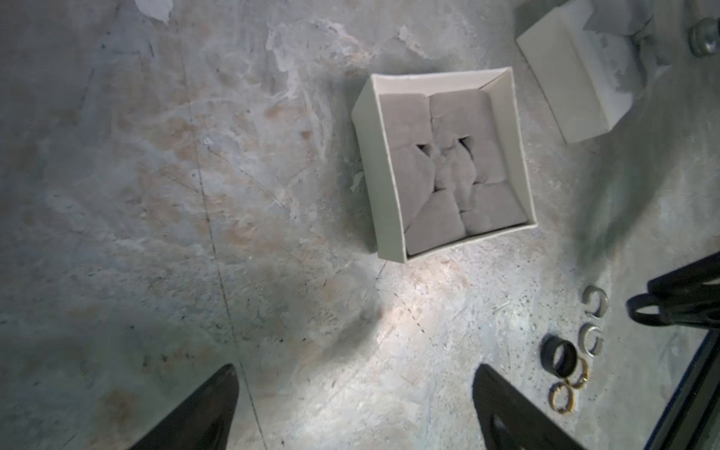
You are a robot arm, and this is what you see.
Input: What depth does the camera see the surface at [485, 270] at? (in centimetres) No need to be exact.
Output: It's about 15 centimetres away.
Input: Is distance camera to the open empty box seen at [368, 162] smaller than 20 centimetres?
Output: Yes.
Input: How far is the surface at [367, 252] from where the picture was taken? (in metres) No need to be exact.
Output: 0.13 metres.
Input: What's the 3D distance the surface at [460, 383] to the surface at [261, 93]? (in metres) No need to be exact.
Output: About 0.18 metres apart.
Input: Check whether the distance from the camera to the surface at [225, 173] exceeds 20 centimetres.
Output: No.
